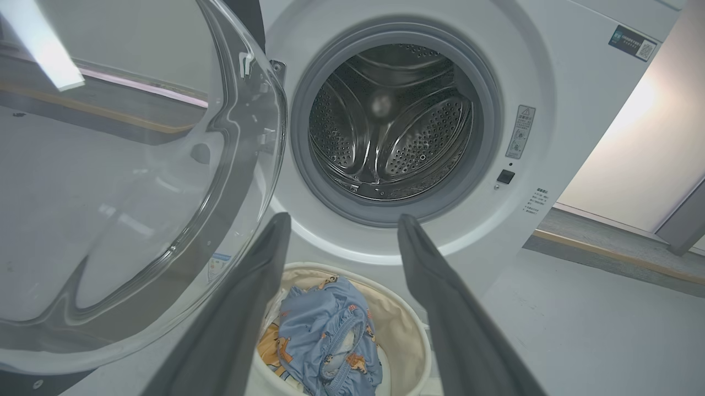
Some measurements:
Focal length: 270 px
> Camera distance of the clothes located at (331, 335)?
44.3cm.
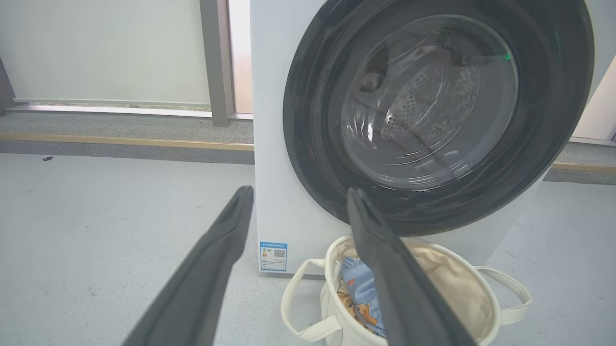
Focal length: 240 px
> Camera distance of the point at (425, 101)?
45.4cm.
